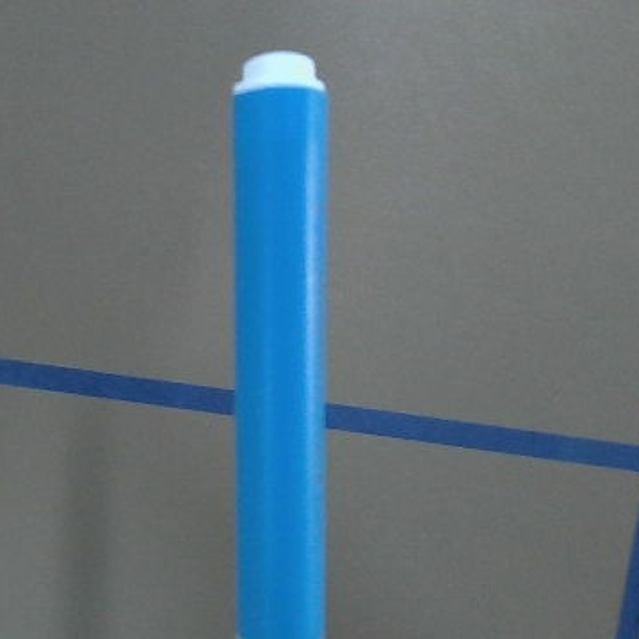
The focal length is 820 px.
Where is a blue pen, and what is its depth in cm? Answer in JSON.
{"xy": [280, 95], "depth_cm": 10.9}
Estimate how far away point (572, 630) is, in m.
0.311
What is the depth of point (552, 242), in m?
0.305
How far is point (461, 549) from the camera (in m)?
0.310
